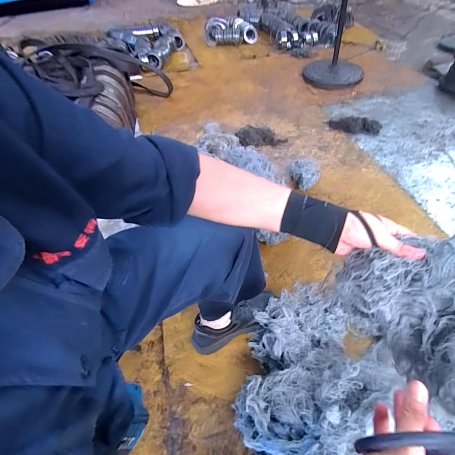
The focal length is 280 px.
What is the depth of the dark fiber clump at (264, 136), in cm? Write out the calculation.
Edges: (235, 135), (287, 138)
Physical span ≈ 27.0 cm
Span in the image = sqrt((287 - 235)^2 + (138 - 135)^2) = 52 px
Depth = focal length * physical span / span in the image = 280 * 27.0 / 52 = 145.4 cm
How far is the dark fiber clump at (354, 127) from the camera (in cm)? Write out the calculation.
Edges: (327, 122), (382, 128)
Physical span ≈ 28.9 cm
Span in the image = sqrt((382 - 327)^2 + (128 - 122)^2) = 55 px
Depth = focal length * physical span / span in the image = 280 * 28.9 / 55 = 147.1 cm
